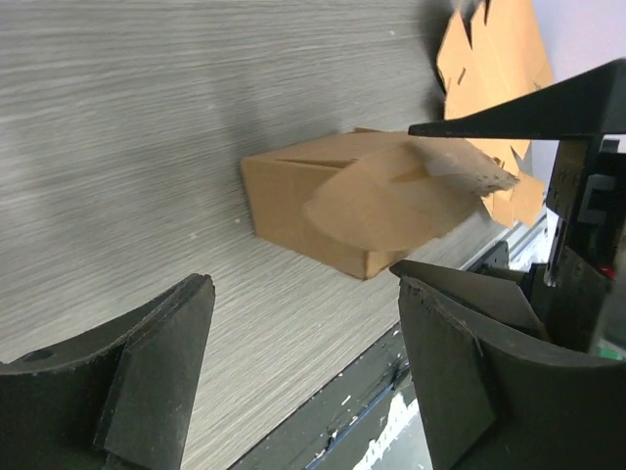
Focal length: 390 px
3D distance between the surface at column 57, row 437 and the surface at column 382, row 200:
6.0 inches
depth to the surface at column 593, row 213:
6.5 inches
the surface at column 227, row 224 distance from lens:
10.5 inches
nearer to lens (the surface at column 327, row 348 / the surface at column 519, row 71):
The surface at column 327, row 348
